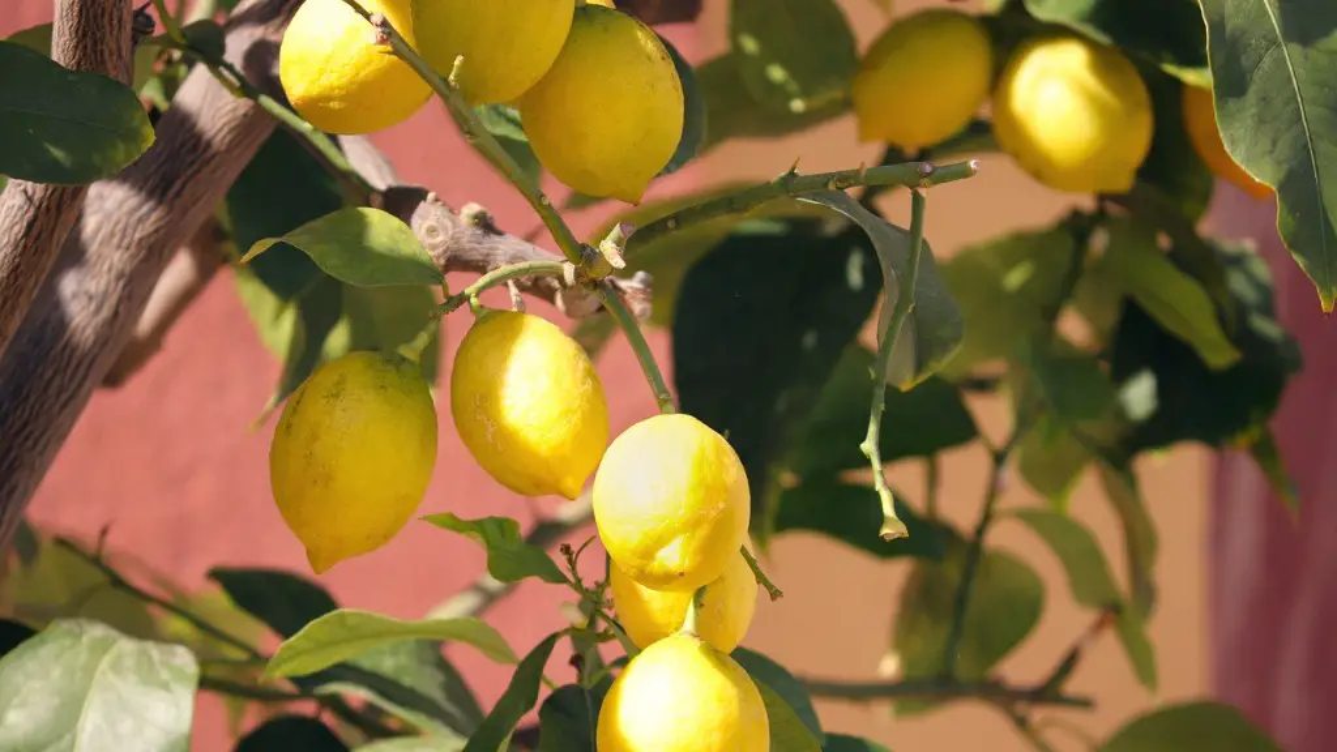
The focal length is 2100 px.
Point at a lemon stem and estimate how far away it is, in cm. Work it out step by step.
Pixel: (880, 374)
Edges: (880, 534), (914, 189)
Size in the image = sqrt((914 - 880)^2 + (534 - 189)^2) = 347 px
Real size: about 12.2 cm
Depth = focal length * real size / size in the image = 2100 * 12.2 / 347 = 73.8 cm
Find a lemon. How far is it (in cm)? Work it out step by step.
Pixel: (351, 453)
Edges: (315, 569), (387, 355)
Size in the image = sqrt((387 - 315)^2 + (569 - 355)^2) = 226 px
Real size: about 7.7 cm
Depth = focal length * real size / size in the image = 2100 * 7.7 / 226 = 71.5 cm
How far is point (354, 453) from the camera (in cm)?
71.0
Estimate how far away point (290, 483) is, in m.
0.720
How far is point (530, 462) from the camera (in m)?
0.708
